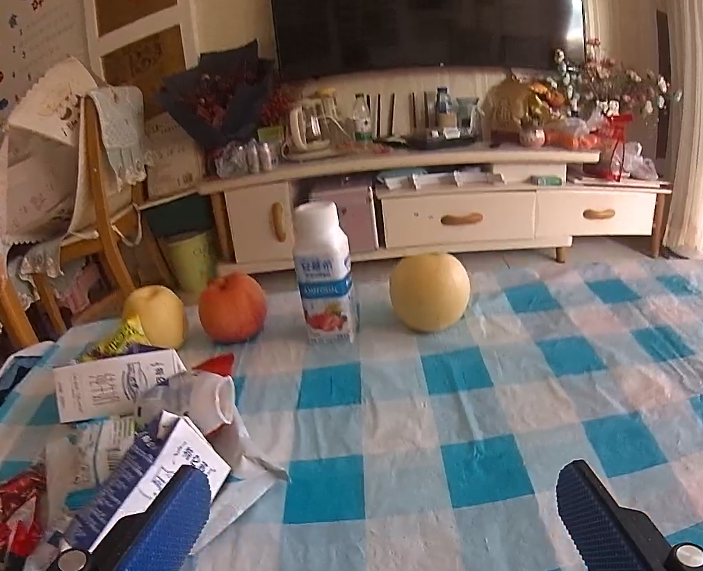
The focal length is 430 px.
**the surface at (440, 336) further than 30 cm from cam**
yes

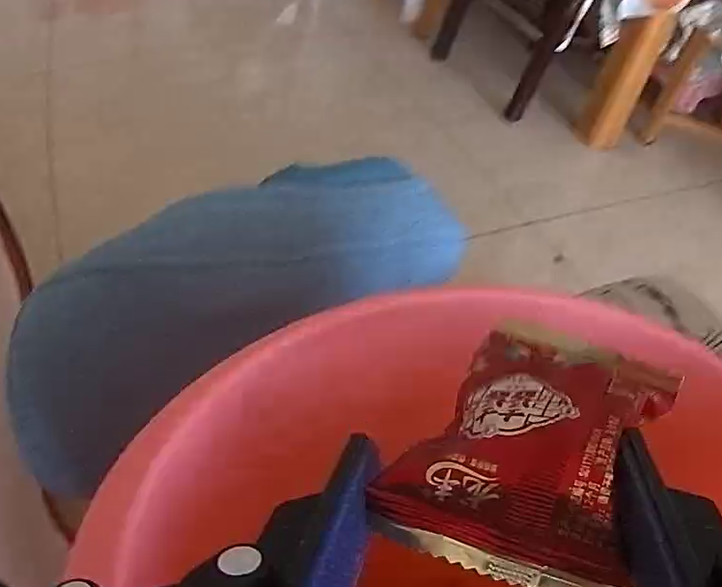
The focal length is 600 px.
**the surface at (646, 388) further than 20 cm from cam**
no

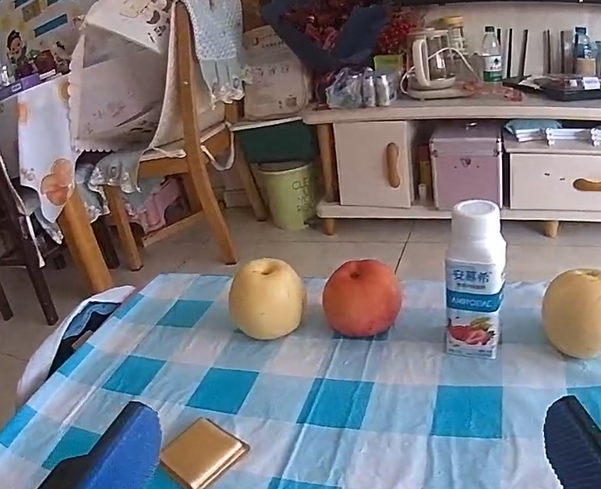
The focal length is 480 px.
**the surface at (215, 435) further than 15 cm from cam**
yes

